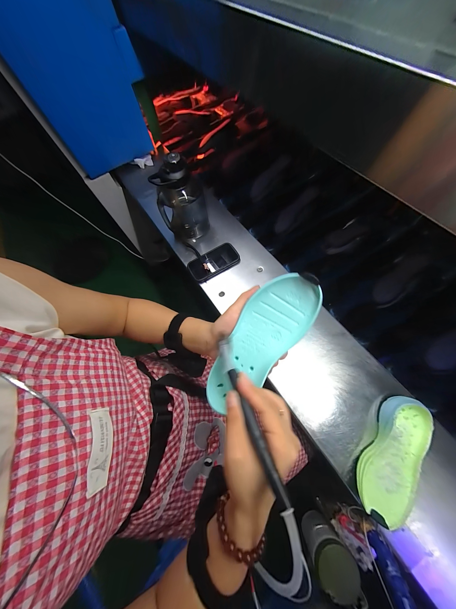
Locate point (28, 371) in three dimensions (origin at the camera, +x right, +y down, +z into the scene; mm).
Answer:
(-163, 55, 160)

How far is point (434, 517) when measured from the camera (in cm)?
36.5

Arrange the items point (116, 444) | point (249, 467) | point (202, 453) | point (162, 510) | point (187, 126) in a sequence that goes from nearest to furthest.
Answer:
point (249, 467) < point (116, 444) < point (162, 510) < point (202, 453) < point (187, 126)

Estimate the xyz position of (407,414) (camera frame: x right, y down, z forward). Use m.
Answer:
(0.371, 0.228, 0.405)

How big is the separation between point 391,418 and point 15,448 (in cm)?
56.0

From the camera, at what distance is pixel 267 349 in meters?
0.265

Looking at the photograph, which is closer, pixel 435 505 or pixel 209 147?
pixel 435 505

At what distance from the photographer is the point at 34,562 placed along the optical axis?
0.126 meters

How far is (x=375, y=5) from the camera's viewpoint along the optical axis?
246 mm

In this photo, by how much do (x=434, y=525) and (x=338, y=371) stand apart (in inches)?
11.63

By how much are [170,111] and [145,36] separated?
0.631 metres

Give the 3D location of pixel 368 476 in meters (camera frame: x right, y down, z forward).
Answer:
(0.269, 0.329, 0.375)

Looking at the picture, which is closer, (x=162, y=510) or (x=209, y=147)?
(x=162, y=510)

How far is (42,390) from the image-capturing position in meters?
0.164

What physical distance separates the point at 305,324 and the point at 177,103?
152.3cm

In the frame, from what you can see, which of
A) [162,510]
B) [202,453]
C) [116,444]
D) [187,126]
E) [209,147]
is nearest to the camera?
[116,444]

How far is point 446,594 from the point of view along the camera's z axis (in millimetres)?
332

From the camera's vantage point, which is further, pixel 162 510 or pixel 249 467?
pixel 162 510

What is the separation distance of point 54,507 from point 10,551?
0.080 ft

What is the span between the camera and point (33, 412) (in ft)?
0.503

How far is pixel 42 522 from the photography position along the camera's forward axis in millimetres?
136

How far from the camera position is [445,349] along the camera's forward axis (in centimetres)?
48.3

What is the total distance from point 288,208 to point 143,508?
82.8cm
